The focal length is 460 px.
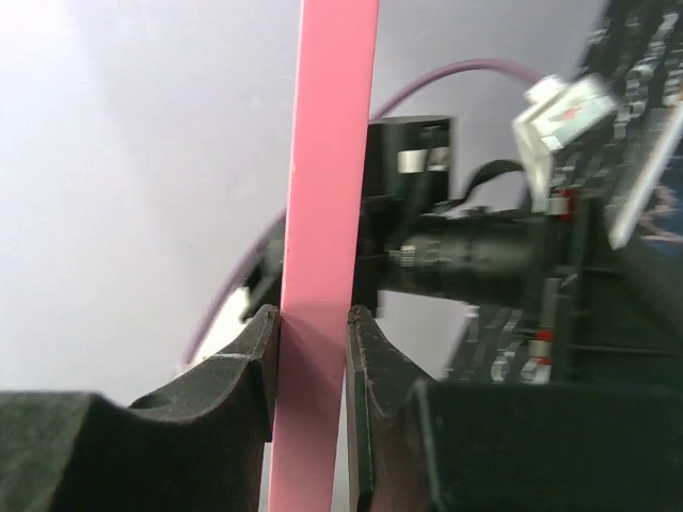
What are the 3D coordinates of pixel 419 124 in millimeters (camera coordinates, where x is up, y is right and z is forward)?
(78, 46, 274)

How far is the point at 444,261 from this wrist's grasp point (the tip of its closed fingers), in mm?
157

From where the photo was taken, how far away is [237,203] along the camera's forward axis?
60.1 centimetres

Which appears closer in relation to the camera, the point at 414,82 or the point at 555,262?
the point at 555,262

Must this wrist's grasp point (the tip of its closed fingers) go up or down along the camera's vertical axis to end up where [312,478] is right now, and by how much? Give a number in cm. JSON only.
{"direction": "down", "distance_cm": 4.9}

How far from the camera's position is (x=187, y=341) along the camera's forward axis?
24.84 inches

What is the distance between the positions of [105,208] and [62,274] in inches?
3.96

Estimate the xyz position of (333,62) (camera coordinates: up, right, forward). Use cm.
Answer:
(5.0, -0.2, 11.9)

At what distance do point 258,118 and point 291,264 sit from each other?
495mm

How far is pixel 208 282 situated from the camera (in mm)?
617

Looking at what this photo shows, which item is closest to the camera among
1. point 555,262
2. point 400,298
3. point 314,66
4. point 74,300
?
point 314,66

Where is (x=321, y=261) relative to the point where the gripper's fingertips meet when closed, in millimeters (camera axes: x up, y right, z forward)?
(18, 4, -21)

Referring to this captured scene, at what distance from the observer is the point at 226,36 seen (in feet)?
1.800

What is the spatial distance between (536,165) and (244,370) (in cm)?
23.1

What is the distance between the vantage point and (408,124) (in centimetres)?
27.6

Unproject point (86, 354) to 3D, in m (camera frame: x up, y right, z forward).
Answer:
(-0.130, -0.335, 0.601)

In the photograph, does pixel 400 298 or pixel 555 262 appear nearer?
pixel 555 262

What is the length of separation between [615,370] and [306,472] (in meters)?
0.171

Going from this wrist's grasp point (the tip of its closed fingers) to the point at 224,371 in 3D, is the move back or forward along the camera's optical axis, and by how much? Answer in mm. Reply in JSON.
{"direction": "back", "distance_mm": 61}

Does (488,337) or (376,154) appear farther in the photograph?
(488,337)

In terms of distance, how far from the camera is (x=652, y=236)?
0.486 meters

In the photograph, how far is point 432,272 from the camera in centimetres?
29.2

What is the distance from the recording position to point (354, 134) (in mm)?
123

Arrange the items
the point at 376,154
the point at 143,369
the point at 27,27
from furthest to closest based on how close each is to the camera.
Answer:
1. the point at 143,369
2. the point at 27,27
3. the point at 376,154

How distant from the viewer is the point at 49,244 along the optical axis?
1.836ft

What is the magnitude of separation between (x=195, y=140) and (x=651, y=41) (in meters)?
0.571

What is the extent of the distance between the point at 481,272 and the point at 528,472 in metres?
0.260
